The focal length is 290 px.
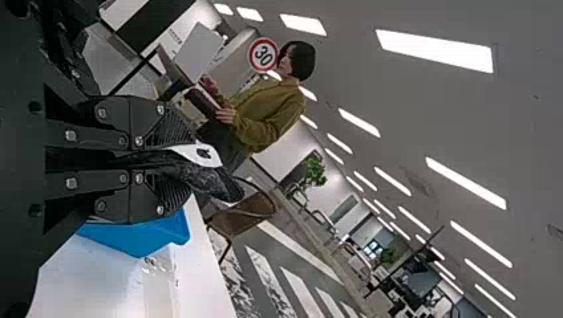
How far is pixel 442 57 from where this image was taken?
262.9 centimetres

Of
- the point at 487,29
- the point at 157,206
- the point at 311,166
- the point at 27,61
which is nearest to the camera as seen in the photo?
the point at 27,61

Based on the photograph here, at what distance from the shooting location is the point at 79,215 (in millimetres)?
140

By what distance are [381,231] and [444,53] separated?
6616 mm

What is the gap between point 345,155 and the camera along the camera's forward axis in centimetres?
773.1

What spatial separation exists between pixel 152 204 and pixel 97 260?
297mm

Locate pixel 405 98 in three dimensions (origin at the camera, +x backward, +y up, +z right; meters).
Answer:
(-3.911, 0.806, 1.626)

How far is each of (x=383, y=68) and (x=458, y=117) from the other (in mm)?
1162

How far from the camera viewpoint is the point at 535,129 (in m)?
2.509

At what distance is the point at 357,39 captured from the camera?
3.812 m

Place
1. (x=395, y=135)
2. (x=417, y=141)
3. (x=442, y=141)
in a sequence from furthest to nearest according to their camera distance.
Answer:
(x=395, y=135) → (x=417, y=141) → (x=442, y=141)

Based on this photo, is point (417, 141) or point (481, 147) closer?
point (481, 147)

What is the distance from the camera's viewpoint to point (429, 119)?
3.794m

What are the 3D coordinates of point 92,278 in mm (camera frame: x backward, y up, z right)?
(-362, -154, -246)

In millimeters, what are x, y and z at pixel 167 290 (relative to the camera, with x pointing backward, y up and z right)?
(-454, -212, -187)

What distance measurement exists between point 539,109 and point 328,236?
19.361 ft

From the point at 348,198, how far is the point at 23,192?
842.0 centimetres

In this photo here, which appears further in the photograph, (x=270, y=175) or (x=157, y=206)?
(x=270, y=175)

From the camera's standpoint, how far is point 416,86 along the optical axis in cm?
352.2

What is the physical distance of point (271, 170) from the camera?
303.06 inches

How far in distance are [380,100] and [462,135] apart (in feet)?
4.622

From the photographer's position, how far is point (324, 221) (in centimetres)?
777.9
